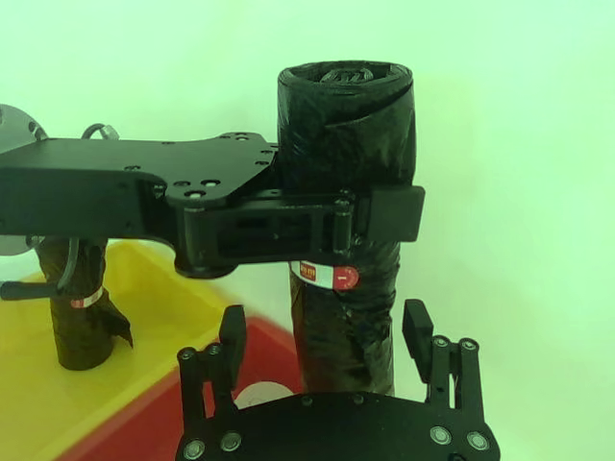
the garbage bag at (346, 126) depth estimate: 4.2 inches
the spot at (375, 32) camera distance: 9.0 inches
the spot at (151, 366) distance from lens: 14.5 inches
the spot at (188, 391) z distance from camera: 5.1 inches
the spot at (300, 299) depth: 6.0 inches
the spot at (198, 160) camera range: 5.1 inches
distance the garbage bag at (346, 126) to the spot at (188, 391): 4.1 inches
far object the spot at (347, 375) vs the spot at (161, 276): The spot at (161, 276)
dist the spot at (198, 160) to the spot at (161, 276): 12.0 inches
